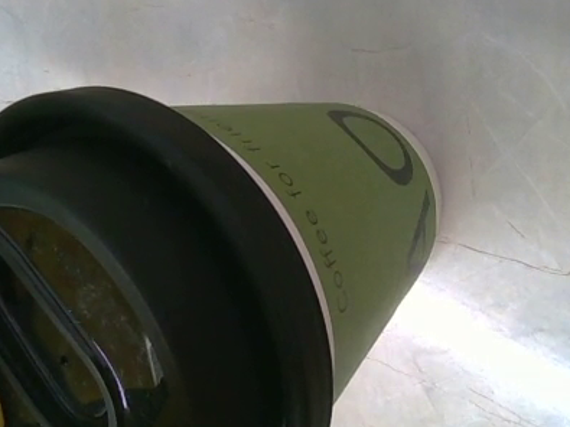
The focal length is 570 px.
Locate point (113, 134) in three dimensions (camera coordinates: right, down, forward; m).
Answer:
(-0.028, -0.013, 0.091)

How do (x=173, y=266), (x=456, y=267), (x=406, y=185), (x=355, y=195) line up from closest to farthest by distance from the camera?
1. (x=173, y=266)
2. (x=355, y=195)
3. (x=406, y=185)
4. (x=456, y=267)

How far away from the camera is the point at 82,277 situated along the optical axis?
0.09 m

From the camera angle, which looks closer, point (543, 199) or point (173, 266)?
point (173, 266)

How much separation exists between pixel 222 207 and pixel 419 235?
80 mm

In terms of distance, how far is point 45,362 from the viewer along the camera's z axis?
10.6 cm

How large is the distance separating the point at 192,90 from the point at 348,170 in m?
0.11

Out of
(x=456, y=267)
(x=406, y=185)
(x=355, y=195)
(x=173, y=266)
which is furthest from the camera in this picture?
(x=456, y=267)

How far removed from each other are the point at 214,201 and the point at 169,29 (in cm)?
14.6

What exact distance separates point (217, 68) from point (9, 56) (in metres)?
0.12

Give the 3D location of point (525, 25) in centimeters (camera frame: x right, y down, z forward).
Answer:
(6.1, -4.8, 15.2)

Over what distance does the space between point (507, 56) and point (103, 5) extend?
0.15 metres

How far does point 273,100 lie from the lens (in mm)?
197

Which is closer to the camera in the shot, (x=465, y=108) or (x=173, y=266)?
(x=173, y=266)

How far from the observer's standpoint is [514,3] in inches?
6.00

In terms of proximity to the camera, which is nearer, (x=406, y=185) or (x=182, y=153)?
(x=182, y=153)

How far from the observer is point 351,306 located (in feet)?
0.34

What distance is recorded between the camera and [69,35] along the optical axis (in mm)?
239

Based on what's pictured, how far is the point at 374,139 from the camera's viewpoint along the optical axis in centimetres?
14.6

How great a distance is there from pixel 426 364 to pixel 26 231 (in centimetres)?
14.5

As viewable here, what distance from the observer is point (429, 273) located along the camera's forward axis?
18.3 centimetres

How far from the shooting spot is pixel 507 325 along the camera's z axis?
0.17 m

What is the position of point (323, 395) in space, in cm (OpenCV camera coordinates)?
(0.6, 3.0, 9.0)
